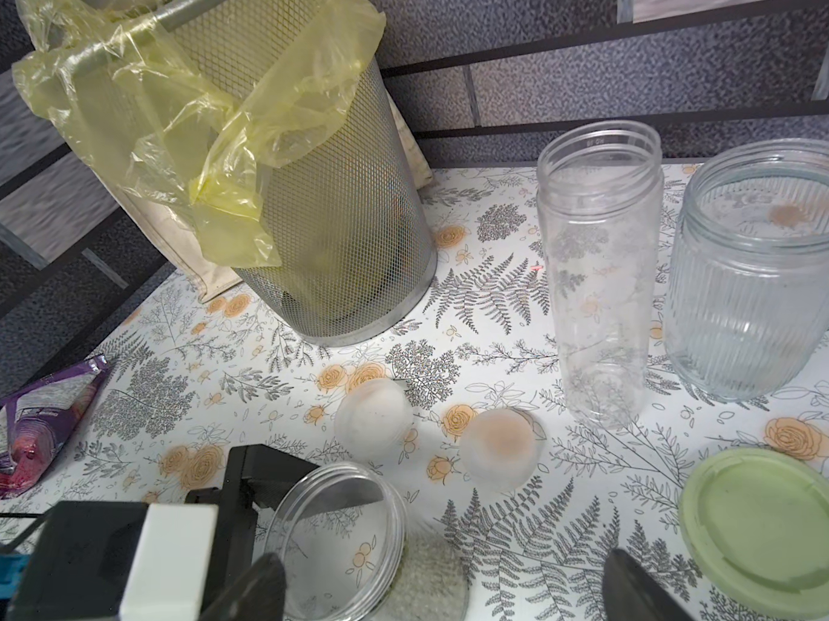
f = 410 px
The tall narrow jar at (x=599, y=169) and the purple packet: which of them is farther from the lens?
That's the purple packet.
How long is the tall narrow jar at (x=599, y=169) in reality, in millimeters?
It's 186 mm long.
